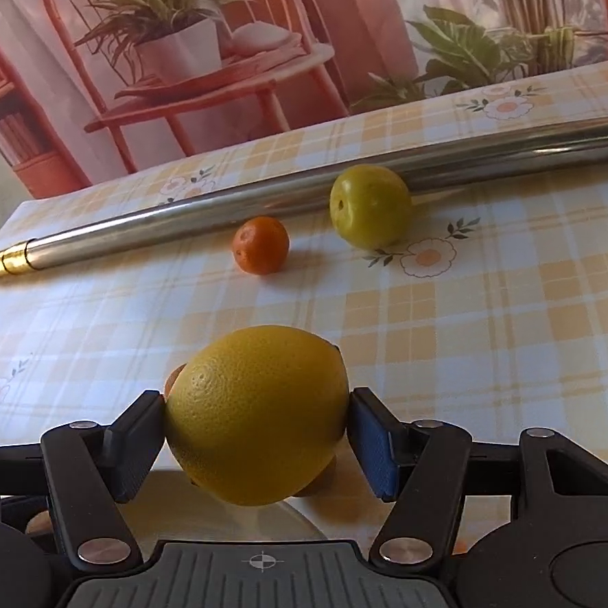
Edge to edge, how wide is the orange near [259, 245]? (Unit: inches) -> About 1.3 inches.
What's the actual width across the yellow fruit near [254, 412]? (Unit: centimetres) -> Roughly 4.5 centimetres.
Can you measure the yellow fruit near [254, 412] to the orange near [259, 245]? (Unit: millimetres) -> approx 189 millimetres
